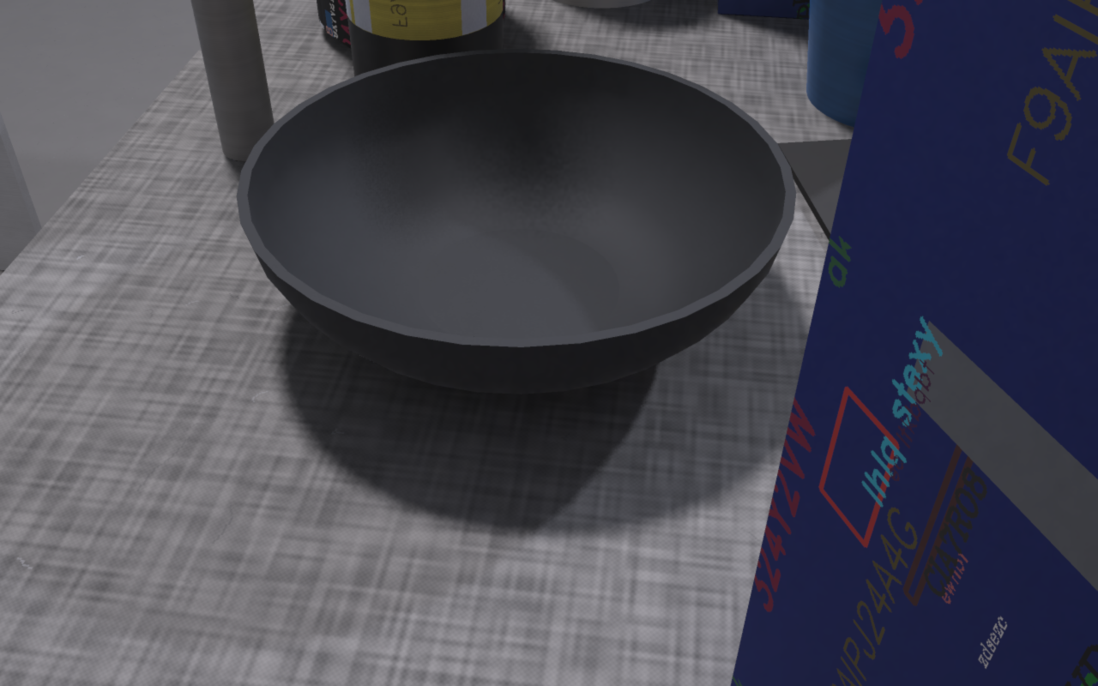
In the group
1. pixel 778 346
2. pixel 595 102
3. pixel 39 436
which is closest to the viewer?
pixel 39 436

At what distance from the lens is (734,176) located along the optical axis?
0.337m

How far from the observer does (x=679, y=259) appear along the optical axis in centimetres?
33.9

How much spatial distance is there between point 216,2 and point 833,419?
28.3 cm

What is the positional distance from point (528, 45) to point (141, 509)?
289 mm

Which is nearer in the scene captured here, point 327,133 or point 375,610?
point 375,610

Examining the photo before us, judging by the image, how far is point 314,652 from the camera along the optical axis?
239mm

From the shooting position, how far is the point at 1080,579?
11.7 cm

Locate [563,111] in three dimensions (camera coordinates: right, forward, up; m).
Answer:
(0.005, 0.373, 0.081)

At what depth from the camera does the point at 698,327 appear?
26.7 centimetres

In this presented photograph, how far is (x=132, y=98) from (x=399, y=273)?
1717 mm

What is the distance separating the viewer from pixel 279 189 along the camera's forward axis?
1.057ft

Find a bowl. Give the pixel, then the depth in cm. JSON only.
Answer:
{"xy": [516, 216], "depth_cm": 36.5}

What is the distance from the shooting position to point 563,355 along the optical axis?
9.96 inches

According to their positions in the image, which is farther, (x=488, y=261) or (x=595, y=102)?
(x=595, y=102)

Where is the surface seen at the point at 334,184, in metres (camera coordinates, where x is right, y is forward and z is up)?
(-0.070, 0.345, 0.051)

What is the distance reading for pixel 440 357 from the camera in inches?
10.04

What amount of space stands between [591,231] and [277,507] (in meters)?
0.145
